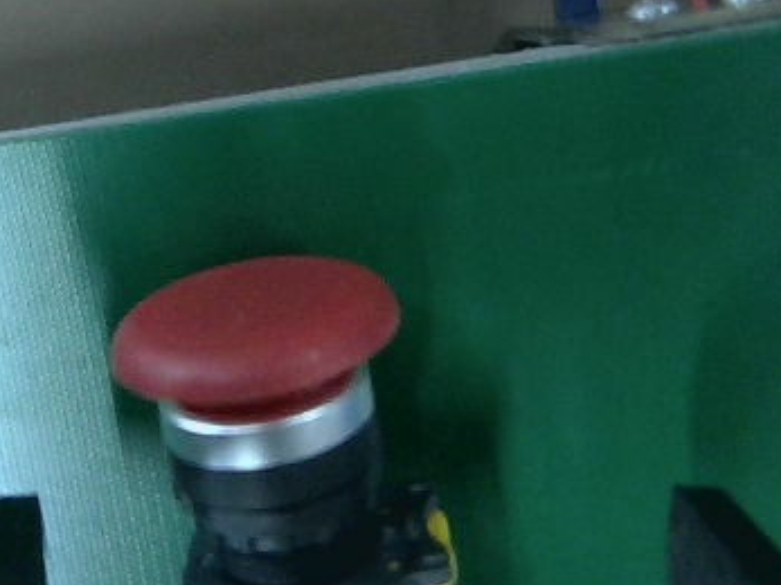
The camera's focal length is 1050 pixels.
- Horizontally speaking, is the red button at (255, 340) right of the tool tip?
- nope
